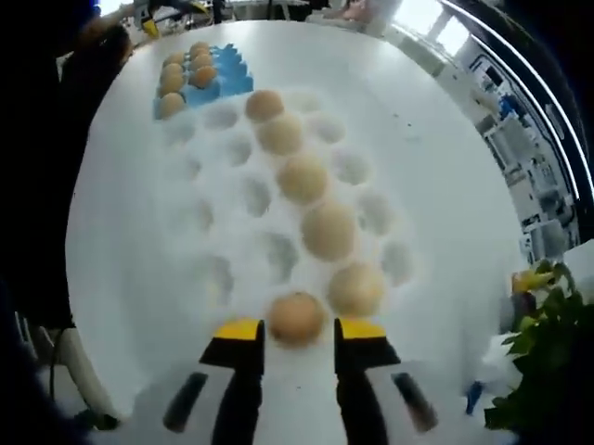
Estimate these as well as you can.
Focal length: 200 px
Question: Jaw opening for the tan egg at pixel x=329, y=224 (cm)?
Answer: 4.2 cm

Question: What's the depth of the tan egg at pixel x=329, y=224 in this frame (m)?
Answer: The tan egg at pixel x=329, y=224 sits about 0.147 m away.

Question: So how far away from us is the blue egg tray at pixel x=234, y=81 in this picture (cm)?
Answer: 20.9 cm from the camera.

